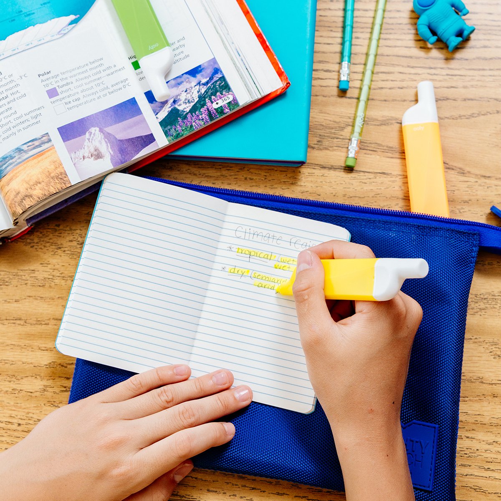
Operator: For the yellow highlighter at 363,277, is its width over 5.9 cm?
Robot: No.
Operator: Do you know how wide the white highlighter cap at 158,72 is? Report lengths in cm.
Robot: Approximately 2.1 cm.
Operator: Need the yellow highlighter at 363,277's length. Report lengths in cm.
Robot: Approximately 9.7 cm.
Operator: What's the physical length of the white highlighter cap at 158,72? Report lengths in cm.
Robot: Approximately 4.0 cm.
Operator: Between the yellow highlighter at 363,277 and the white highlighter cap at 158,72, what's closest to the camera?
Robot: The yellow highlighter.
